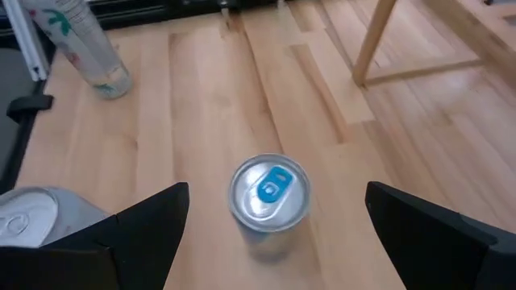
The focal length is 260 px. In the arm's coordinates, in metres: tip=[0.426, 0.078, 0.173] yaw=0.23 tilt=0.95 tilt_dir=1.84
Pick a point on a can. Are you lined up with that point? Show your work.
Can: pixel (269, 188)
Where the gripper would land if it went straight down: (278, 225)
Offset right in the image: about -0.005 m
Offset up in the image: about 0.023 m
Image right, in the arm's axes = (cos(yaw), sin(yaw)) = (cos(0.23), sin(0.23)) = (0.974, 0.228)
Image up, in the arm's axes = (-sin(yaw), cos(yaw)) = (-0.228, 0.974)
Move = offset right * image right + offset up * image up = -0.005 * (0.974, 0.228) + 0.023 * (-0.228, 0.974) = (-0.010, 0.021) m
Goal = tip + move = (0.426, 0.078) + (-0.010, 0.021) = (0.416, 0.099) m
Distance to move = sqrt((-0.010)^2 + 0.021^2) = 0.023 m
Lined up (within 0.02 m)? 0.023 >= 0.02, so no
